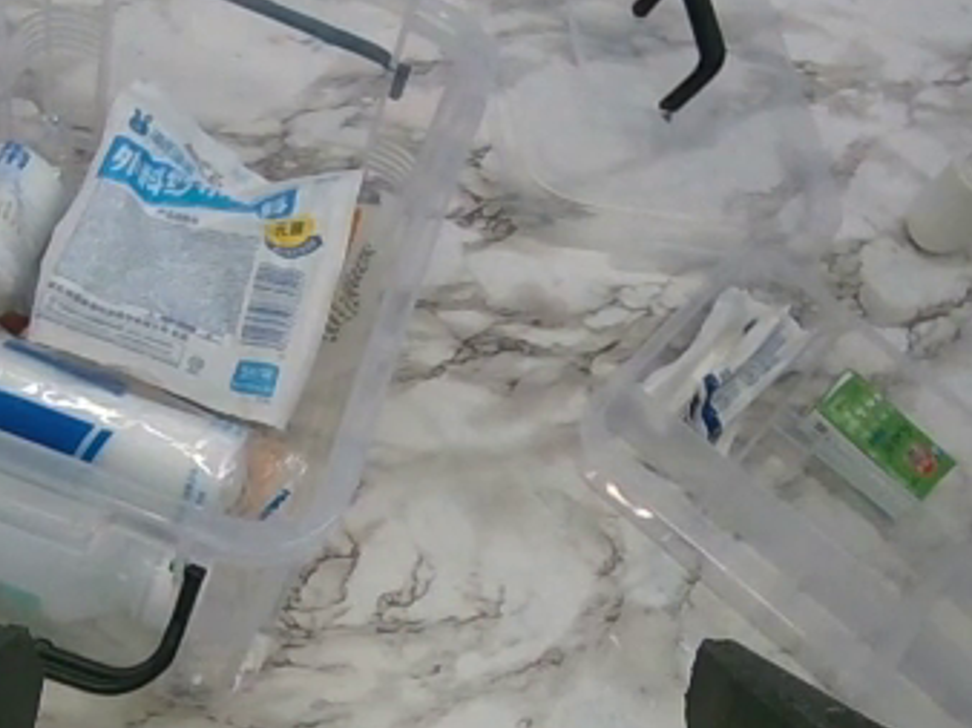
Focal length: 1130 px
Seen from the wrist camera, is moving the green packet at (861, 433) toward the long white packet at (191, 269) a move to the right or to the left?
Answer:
left
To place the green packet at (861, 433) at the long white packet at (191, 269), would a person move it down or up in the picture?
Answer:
up
